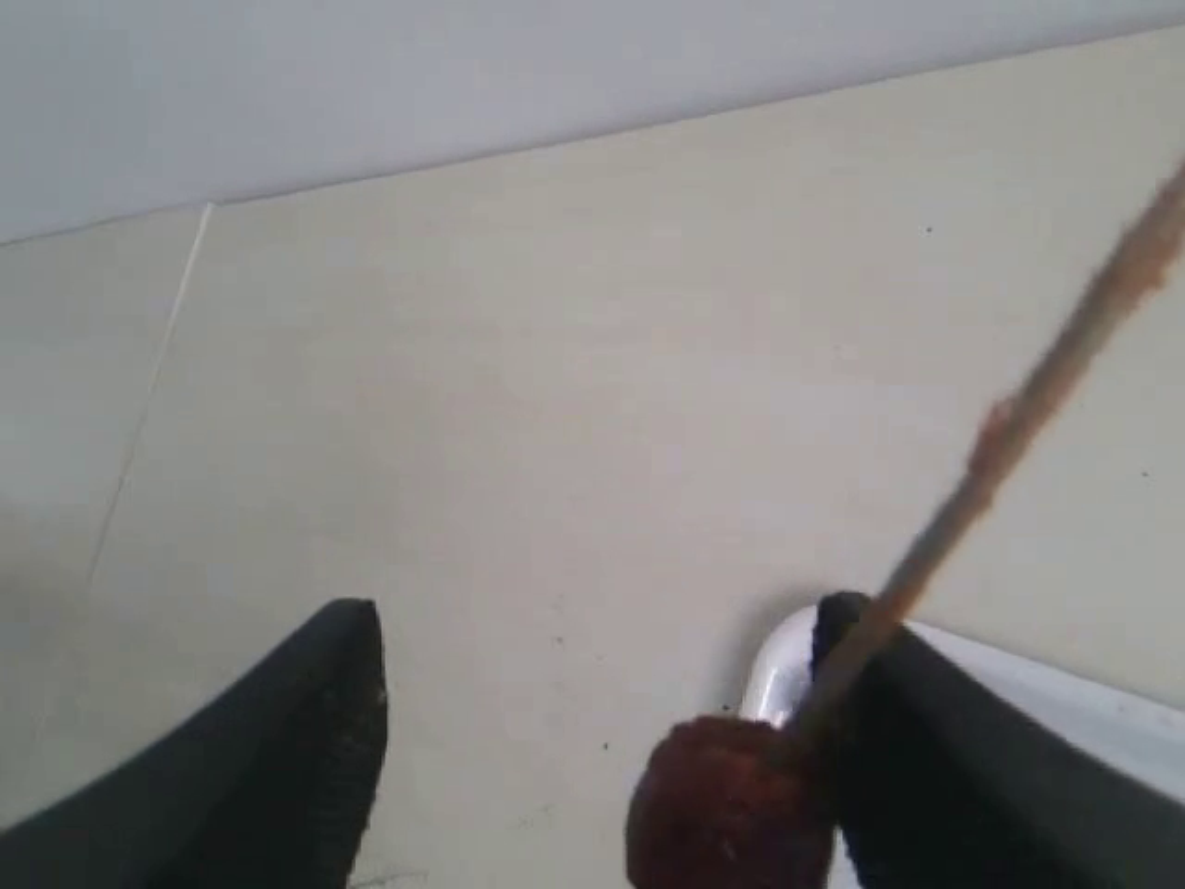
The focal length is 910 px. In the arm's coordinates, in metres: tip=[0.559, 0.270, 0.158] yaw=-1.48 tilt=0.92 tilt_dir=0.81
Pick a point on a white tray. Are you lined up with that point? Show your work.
White tray: pixel (1124, 730)
Going straight down, the gripper lands at: (1009, 679)
Gap right in the picture ≈ 0.027 m
Gap up in the picture ≈ -0.012 m
Picture right, in the arm's axes = (cos(yaw), sin(yaw)) = (cos(-1.48), sin(-1.48)) = (0.091, -0.996)
Picture up, in the arm's axes = (-sin(yaw), cos(yaw)) = (0.996, 0.091)
Move = gap right · picture right + gap up · picture up = 0.027 · (0.091, -0.996) + (-0.012) · (0.996, 0.091) = (-0.009, -0.028) m
New position = tip + move = (0.559, 0.270) + (-0.009, -0.028) = (0.550, 0.242) m
Distance to move = √((-0.009)² + (-0.028)²) = 0.029 m
Lined up (within 0.02 m)? 0.029 ≥ 0.02, so no
